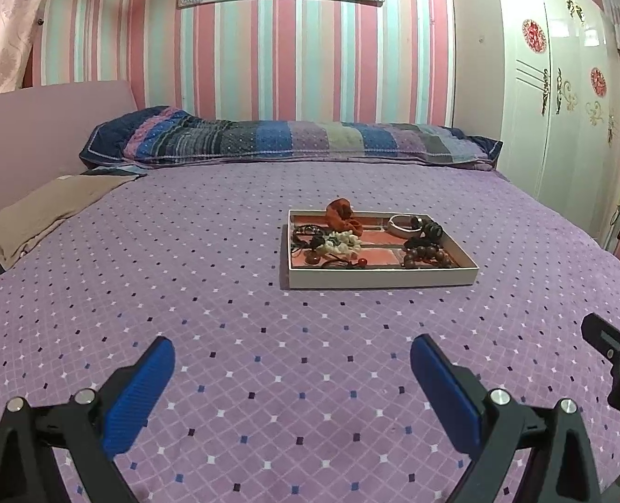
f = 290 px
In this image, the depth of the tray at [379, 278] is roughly 0.43 metres.
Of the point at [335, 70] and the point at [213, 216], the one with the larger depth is the point at [335, 70].
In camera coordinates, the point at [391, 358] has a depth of 0.31 metres.
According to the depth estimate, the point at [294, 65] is 1.55 metres from the camera.
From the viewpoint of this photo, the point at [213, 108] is 1.66 metres away.
